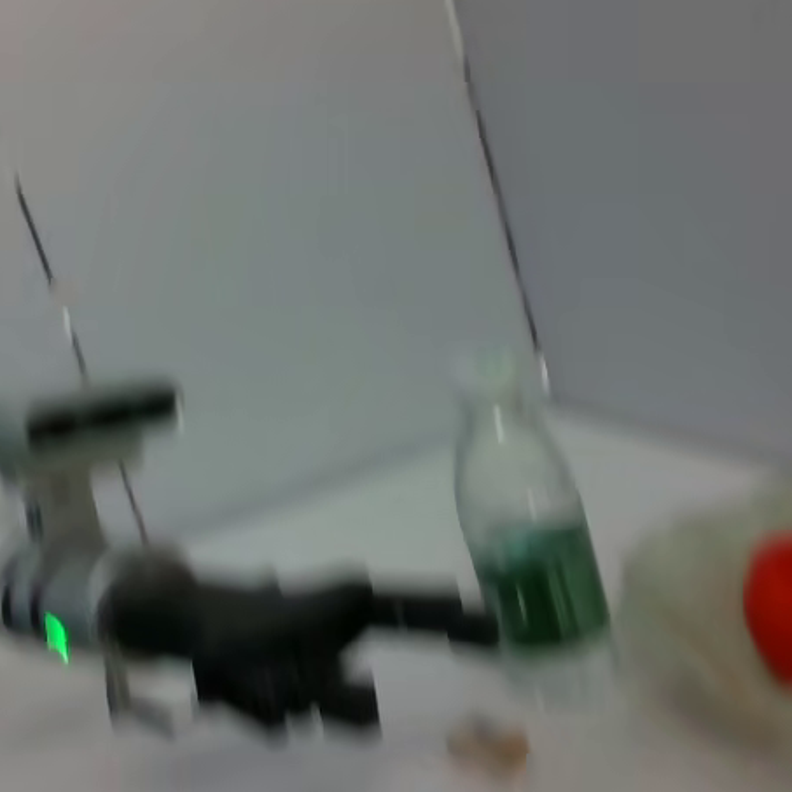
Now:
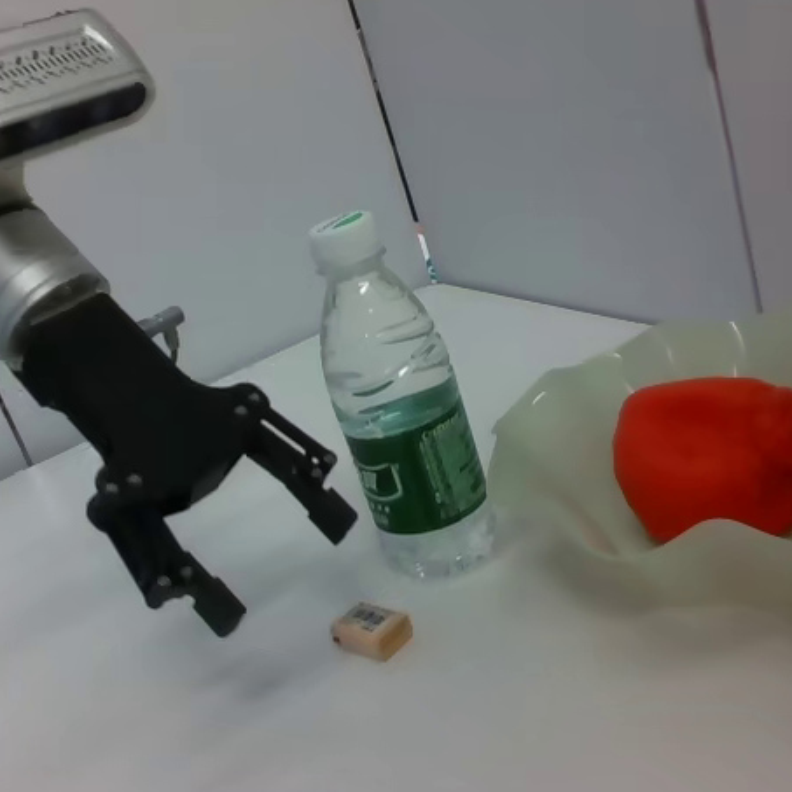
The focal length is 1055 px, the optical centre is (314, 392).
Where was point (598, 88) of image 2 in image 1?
[735, 235]
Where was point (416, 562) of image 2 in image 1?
[536, 683]
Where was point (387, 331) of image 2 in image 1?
[523, 461]
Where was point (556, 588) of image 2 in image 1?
[680, 728]
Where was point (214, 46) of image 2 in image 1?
[360, 174]
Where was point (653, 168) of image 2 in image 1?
[787, 315]
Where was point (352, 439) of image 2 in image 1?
[482, 562]
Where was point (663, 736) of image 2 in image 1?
out of view
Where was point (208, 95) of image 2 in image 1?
[352, 218]
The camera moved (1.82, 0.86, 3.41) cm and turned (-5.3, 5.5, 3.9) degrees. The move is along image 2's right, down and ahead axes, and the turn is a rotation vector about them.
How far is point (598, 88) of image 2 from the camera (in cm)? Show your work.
Match in image 1: (735, 235)
Lens distortion: small
Corrected for the turn = (735, 235) rotated by (5.3, -5.5, -3.9) degrees = (614, 116)
Disparity in y = 116 - 88 = 28 px
Pixels from centre = 116 - 392 = -276 px
Depth = (focal length * move down - pixels from centre * move ahead) / disparity = (1055 * 0.86 - (-276) * 3.41) / 28 = (907.3 - (-941.16)) / 28 = 1848.46 / 28 = 66.0 cm
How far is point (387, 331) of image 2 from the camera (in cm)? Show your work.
Match in image 1: (523, 461)
Lens distortion: small
Corrected for the turn = (523, 461) rotated by (5.3, -5.5, -3.9) degrees = (420, 352)
Disparity in x = 420 - 387 = 33 px
Pixels from centre = 420 - 314 = 106 px
Depth = (focal length * move right - pixels from centre * move ahead) / disparity = (1055 * 1.82 - 106 * 3.41) / 33 = (1920.1 - 361.46) / 33 = 1558.64 / 33 = 47.2 cm
